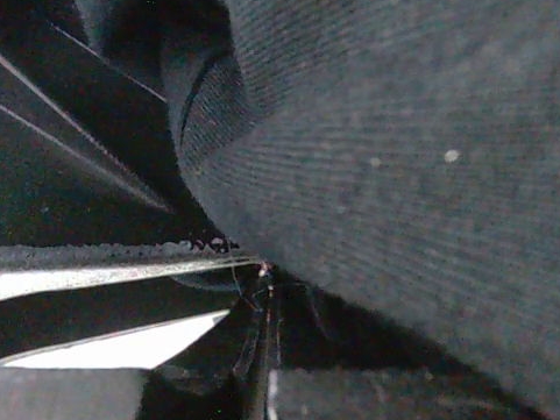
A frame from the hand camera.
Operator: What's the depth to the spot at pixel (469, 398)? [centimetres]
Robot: The spot at pixel (469, 398) sits about 3.1 centimetres away.
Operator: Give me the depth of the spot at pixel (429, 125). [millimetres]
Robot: The camera is 47 millimetres from the spot at pixel (429, 125).
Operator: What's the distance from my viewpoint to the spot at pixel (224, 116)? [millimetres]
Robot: Around 74 millimetres.
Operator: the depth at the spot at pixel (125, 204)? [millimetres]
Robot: It's about 90 millimetres away.
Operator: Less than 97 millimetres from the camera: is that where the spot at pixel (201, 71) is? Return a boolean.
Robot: True
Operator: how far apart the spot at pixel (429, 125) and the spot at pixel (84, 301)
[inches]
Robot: I'd say 4.5 inches.
